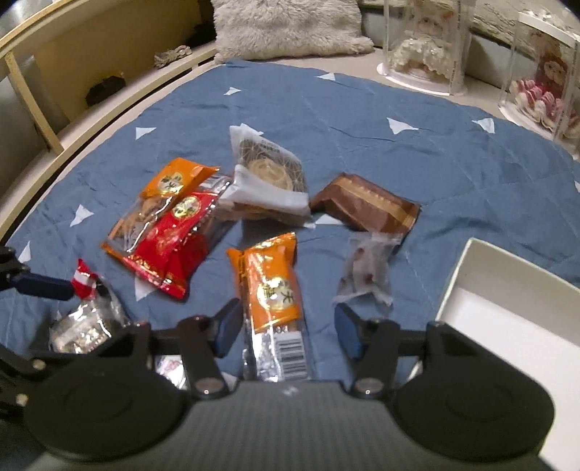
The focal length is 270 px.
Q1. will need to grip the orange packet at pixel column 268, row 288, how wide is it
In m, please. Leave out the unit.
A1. 0.040

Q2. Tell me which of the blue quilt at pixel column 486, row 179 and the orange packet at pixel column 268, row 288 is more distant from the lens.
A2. blue quilt

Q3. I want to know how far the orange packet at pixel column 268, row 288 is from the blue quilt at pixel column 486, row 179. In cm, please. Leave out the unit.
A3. 24.4

